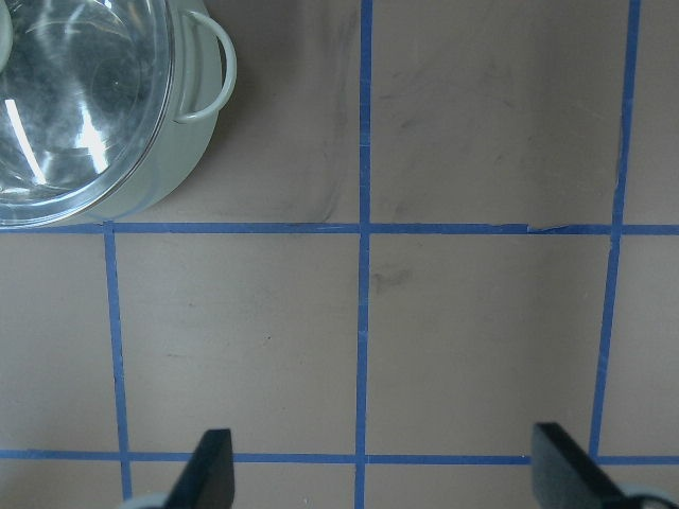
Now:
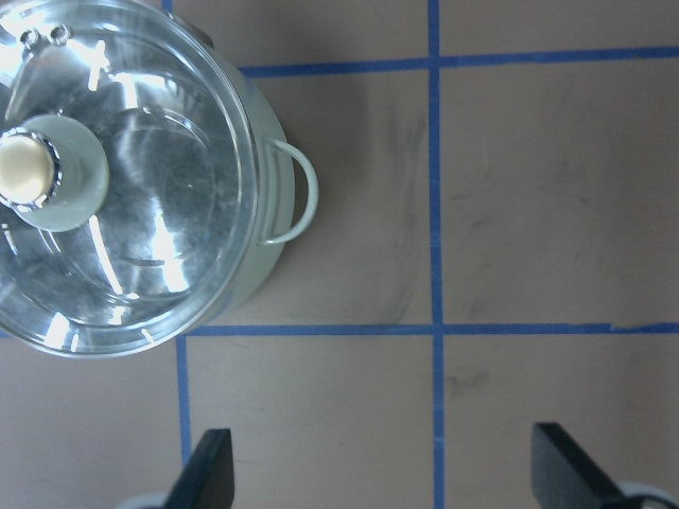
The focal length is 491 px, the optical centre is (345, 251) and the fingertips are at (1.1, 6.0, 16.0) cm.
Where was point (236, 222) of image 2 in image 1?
[153, 95]
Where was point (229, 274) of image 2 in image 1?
[145, 146]
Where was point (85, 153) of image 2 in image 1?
out of view
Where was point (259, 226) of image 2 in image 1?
[176, 99]
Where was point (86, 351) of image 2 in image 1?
out of view
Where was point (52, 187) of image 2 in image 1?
out of view
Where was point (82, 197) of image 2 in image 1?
out of view
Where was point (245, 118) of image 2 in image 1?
out of view
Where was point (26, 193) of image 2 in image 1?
out of view
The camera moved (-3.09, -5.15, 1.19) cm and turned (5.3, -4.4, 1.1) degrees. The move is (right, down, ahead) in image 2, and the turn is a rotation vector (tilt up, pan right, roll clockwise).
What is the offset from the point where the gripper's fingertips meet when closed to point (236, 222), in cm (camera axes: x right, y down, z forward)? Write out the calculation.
Same point in image 1: (153, 95)
Lens distortion: small
Without the rotation = (153, 95) rotated by (-5.3, 4.4, -1.1) degrees = (197, 150)
Parallax in y = 150 − 222 = -72 px
Pixels from centre = 150 − 251 = -101 px
Depth = (focal length × move down − pixels from centre × move ahead) / parallax = (491 × (-5.15) − (-101) × 1.19) / (-72) = (-2528.65 − (-120.19)) / (-72) = -2408.46 / (-72) = 33.5 cm
Right of the camera = (x − centre x) × depth / focal length = (236 − 345) × 33.5 / 491 = -7.4 cm
Down from the camera = (y − centre y) × depth / focal length = (222 − 251) × 33.5 / 491 = -2.0 cm
Offset = (right, down, depth) − fingertips = (-7.4, -2.0, 33.5) − (1.1, 6.0, 16.0) = (-8.5, -8.0, 17.5) cm
Between the fingers? no
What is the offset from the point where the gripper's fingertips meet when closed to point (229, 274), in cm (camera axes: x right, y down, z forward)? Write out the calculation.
Same point in image 1: (145, 146)
Lens distortion: small
Without the rotation = (145, 146) rotated by (-5.3, 4.4, -1.1) degrees = (189, 198)
Parallax in y = 198 − 274 = -76 px
Pixels from centre = 198 − 251 = -53 px
Depth = (focal length × move down − pixels from centre × move ahead) / parallax = (491 × (-5.15) − (-53) × 1.19) / (-76) = (-2528.65 − (-63.07)) / (-76) = -2465.58 / (-76) = 32.4 cm
Right of the camera = (x − centre x) × depth / focal length = (229 − 345) × 32.4 / 491 = -7.7 cm
Down from the camera = (y − centre y) × depth / focal length = (274 − 251) × 32.4 / 491 = 1.5 cm
Offset = (right, down, depth) − fingertips = (-7.7, 1.5, 32.4) − (1.1, 6.0, 16.0) = (-8.8, -4.5, 16.4) cm
Between the fingers? no
